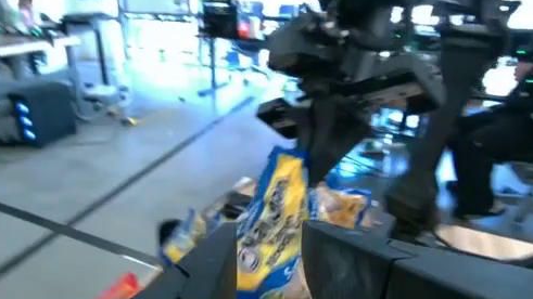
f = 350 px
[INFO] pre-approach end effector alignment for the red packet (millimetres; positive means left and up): 157, -243
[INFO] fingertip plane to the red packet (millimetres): 288
